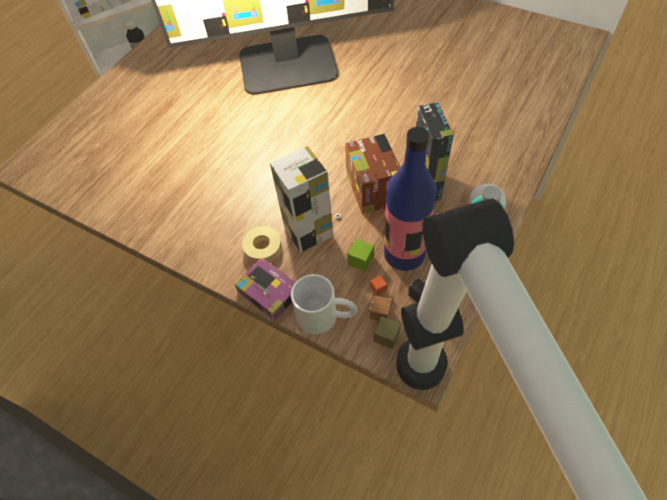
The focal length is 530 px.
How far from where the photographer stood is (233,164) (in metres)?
1.111

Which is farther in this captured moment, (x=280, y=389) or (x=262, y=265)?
(x=280, y=389)

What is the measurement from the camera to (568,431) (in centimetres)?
41.4

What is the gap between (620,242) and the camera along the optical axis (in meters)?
1.722

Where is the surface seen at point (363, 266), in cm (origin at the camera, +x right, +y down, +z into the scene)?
(5.3, 2.9, 94.5)

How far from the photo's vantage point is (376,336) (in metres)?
0.859

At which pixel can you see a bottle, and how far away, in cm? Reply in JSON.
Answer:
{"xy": [408, 205], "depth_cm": 79.5}

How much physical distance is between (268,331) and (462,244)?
1.217 meters

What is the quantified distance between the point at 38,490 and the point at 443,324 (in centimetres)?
48.6

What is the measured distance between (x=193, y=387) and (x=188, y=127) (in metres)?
0.764

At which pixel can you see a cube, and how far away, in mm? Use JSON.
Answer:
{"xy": [380, 307], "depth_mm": 883}

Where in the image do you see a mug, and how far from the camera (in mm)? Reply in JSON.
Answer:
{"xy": [316, 298], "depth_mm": 928}

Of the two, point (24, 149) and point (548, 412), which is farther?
point (24, 149)

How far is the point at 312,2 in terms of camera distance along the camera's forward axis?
114.6cm

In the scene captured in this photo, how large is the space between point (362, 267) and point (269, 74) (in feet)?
1.856

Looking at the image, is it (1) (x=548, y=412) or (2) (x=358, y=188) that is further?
(2) (x=358, y=188)

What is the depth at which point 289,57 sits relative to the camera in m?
1.260

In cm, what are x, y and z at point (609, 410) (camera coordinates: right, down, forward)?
(74.6, 43.4, 144.1)

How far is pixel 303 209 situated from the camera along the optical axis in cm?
88.9

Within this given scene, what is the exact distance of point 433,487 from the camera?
1.361 meters

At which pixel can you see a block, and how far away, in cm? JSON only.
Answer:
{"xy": [387, 332], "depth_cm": 85.5}
